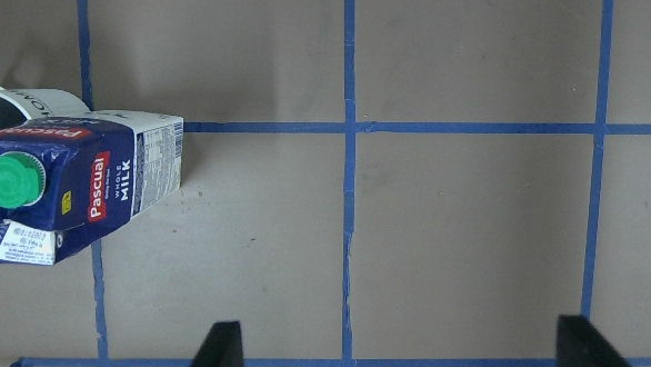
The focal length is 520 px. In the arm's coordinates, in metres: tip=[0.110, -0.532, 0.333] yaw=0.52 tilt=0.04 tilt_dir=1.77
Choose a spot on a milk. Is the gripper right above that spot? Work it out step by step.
Milk: at (82, 194)
Where the gripper would land: (367, 178)
Offset right in the image ≈ -0.181 m
Offset up in the image ≈ 0.017 m (measured in the arm's xy plane; from this camera angle, the point appears below the landing spot)
Image right, in the arm's axes = (cos(yaw), sin(yaw)) = (cos(0.52), sin(0.52)) = (0.868, 0.497)
Image up, in the arm's axes = (-sin(yaw), cos(yaw)) = (-0.497, 0.868)
Move = offset right × image right + offset up × image up = -0.181 × (0.868, 0.497) + 0.017 × (-0.497, 0.868) = (-0.166, -0.075) m
New position = tip + move = (0.110, -0.532) + (-0.166, -0.075) = (-0.056, -0.607) m
Length of the move = √((-0.166)² + (-0.075)²) = 0.182 m
Lined up (within 0.02 m)? 0.182 ≥ 0.02, so no
